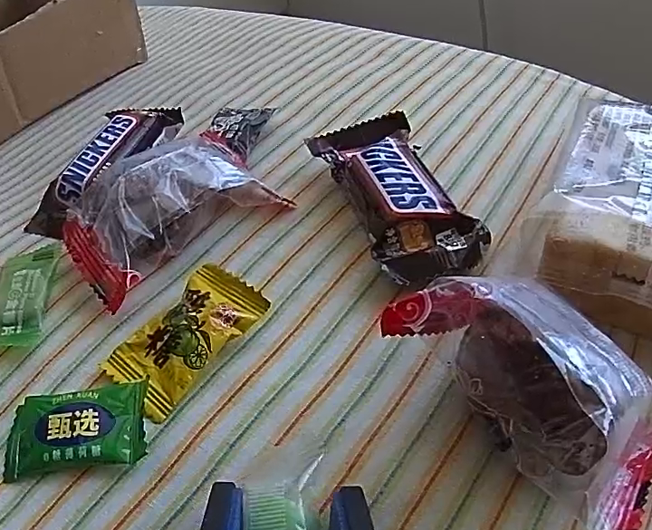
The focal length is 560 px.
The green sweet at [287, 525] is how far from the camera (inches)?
around 4.1 inches

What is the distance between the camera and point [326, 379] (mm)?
around 149 millimetres

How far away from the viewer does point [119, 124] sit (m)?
around 0.227 metres

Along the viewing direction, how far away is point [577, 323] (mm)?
around 120 millimetres

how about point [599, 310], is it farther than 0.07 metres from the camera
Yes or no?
yes

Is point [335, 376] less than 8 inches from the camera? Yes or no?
yes

